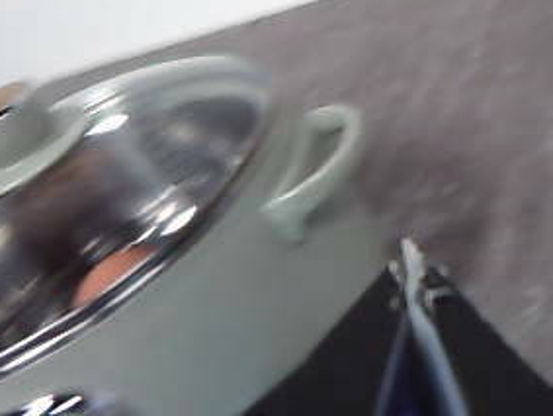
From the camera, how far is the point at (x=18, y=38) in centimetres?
The point at (x=18, y=38) appears at a camera distance of 111.1 cm.
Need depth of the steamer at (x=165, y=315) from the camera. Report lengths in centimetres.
The estimated depth of the steamer at (x=165, y=315) from the camera is 35.5 cm.
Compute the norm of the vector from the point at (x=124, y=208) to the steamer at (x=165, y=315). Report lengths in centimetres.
distance from the point at (x=124, y=208) to the steamer at (x=165, y=315) is roughly 17.3 cm
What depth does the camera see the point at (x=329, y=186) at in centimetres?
The distance between the lens and the point at (x=329, y=186) is 37.2 cm.
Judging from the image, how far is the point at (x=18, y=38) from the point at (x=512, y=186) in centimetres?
The distance separating the point at (x=18, y=38) and the point at (x=512, y=186) is roughly 78.2 cm.
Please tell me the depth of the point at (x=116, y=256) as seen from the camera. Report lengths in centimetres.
Looking through the camera, the point at (x=116, y=256) is about 48.2 cm away.
